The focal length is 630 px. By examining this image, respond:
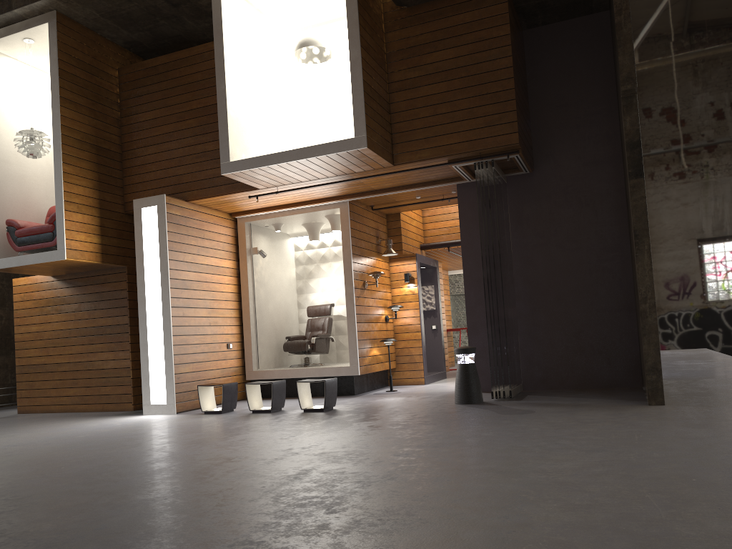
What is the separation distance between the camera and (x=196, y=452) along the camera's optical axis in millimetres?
5377

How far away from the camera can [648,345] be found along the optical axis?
644 centimetres

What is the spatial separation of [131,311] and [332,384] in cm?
377

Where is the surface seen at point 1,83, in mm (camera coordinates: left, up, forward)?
(5556, 3394, 9640)

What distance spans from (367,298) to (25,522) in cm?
716

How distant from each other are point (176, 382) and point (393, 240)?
4.57 metres

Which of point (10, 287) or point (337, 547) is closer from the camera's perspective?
point (337, 547)

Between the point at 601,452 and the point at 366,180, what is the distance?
5.56 meters

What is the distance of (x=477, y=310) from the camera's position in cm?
913

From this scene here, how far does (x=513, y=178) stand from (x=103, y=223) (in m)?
6.03

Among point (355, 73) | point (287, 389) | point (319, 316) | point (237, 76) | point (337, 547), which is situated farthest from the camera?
point (319, 316)

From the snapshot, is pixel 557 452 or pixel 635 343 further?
pixel 635 343

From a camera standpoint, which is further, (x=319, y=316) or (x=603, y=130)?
(x=319, y=316)

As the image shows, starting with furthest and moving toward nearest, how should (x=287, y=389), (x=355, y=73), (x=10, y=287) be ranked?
(x=10, y=287) > (x=287, y=389) > (x=355, y=73)

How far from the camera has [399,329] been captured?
11226mm

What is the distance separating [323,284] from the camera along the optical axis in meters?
11.7

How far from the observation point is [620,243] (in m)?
8.42

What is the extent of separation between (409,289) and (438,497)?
26.0 ft

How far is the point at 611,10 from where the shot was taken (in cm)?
745

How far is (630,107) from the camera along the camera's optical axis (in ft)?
21.5

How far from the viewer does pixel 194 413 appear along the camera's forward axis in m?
8.69

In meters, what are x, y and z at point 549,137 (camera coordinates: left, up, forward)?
(-2.55, 2.34, 8.80)

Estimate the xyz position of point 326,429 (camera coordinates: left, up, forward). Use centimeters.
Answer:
(39, -121, 621)
